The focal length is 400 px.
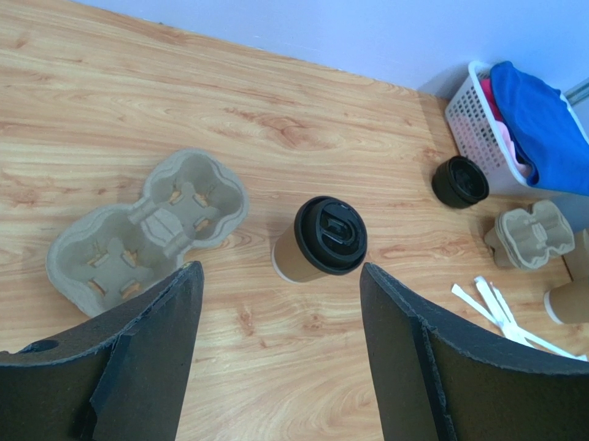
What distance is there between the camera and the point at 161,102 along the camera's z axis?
50.1 centimetres

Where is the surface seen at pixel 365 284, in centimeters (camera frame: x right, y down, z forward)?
(2.5, 2.2, 13.9)

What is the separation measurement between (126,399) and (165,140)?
0.445 meters

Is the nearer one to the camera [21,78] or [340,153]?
[21,78]

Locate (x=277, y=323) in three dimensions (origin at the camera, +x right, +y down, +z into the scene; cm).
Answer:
(-2.0, 12.0, 46.0)

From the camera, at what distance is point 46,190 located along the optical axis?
0.392 m

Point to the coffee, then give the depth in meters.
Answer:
(326, 237), 0.411 meters

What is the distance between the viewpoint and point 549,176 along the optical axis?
65.8cm

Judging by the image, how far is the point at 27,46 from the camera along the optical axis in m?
0.441

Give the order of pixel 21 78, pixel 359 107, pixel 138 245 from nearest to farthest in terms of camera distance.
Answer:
pixel 138 245
pixel 21 78
pixel 359 107

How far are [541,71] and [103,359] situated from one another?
100.2cm

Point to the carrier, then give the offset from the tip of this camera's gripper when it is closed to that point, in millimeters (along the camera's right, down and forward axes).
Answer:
(148, 230), offset (-138, -10, 236)

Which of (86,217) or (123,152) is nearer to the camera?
(86,217)

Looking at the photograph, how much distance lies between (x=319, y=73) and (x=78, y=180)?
0.435 meters

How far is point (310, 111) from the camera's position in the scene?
0.631m

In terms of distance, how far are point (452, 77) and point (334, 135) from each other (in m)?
0.330

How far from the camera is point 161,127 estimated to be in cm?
48.6

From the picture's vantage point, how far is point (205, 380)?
1.300 ft

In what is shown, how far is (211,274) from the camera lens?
444 mm
